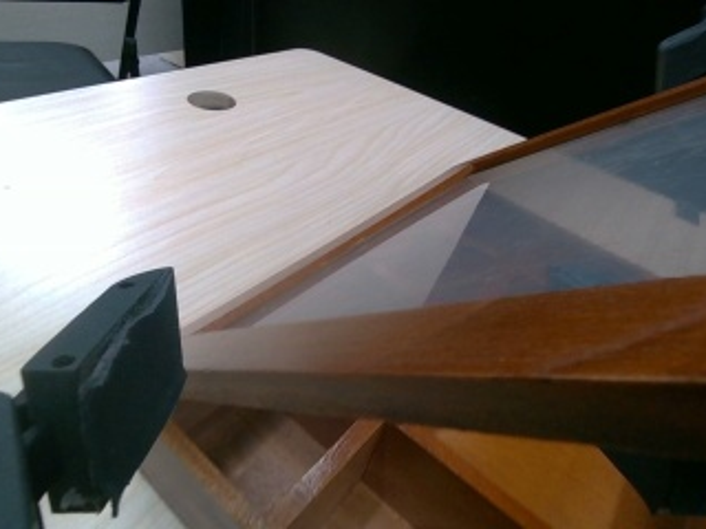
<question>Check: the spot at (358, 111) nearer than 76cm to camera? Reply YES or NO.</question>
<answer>YES.</answer>
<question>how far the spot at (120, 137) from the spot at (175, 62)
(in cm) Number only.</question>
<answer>185.5</answer>
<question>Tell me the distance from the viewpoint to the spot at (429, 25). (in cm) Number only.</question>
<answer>102.4</answer>
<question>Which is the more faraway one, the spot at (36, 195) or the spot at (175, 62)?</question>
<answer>spot at (175, 62)</answer>
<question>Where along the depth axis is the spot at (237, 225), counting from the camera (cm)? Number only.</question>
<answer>33.1</answer>
